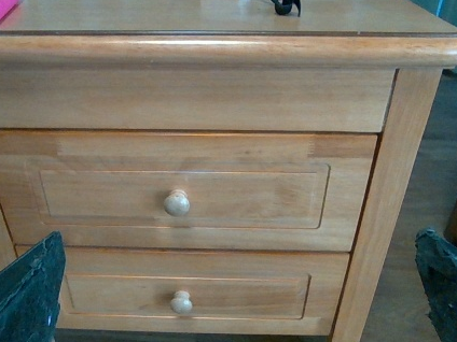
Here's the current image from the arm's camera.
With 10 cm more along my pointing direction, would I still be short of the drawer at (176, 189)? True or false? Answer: true
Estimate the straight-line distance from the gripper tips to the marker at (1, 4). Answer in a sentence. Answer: The marker at (1, 4) is 37.0 cm away.
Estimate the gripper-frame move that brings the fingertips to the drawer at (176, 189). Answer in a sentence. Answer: The hand-frame displacement from the fingertips to the drawer at (176, 189) is 3.0 cm to the left, 17.8 cm down and 26.9 cm forward.
